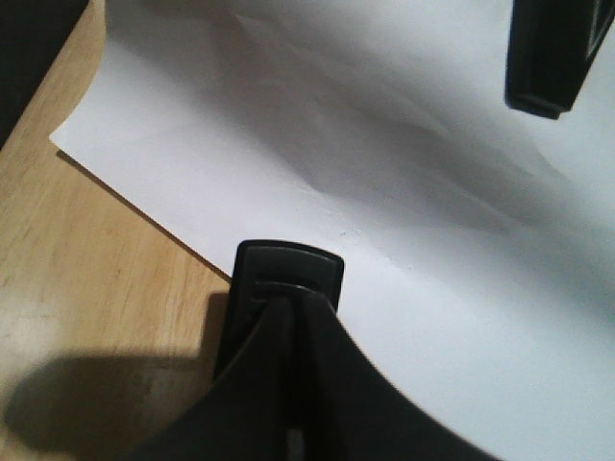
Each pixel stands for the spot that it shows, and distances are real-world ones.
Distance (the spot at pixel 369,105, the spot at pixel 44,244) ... 15.8 cm
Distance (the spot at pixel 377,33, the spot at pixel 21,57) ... 18.2 cm
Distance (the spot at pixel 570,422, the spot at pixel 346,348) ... 16.9 cm
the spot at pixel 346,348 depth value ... 9.0 cm
